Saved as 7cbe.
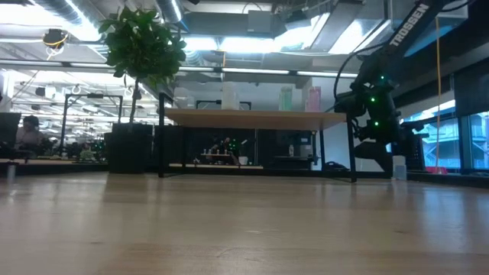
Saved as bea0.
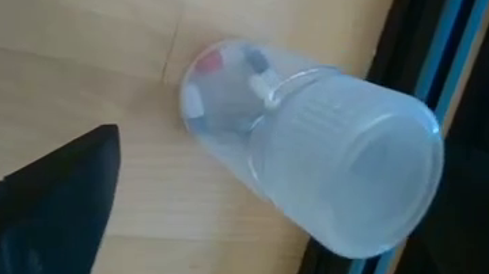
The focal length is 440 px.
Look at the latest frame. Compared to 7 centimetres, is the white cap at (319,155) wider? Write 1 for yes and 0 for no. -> 0
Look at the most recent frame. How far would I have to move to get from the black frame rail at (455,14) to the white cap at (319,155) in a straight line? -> Approx. 9 centimetres
